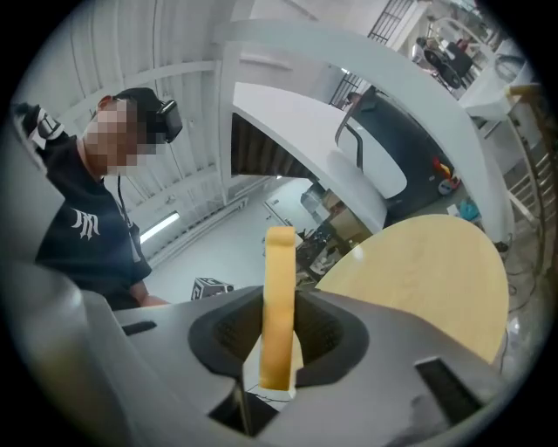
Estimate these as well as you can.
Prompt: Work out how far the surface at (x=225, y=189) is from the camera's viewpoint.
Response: 8.3 ft.

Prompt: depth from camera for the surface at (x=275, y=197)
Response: 13.3 ft.

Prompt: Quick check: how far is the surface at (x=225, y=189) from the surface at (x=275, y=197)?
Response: 5.9 ft.

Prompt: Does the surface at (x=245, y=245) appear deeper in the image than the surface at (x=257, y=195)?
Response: No.

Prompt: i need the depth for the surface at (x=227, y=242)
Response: 10.2 ft.

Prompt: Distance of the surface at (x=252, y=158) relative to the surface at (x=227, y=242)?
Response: 6.6 ft.

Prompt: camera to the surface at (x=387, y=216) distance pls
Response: 3.5 ft.

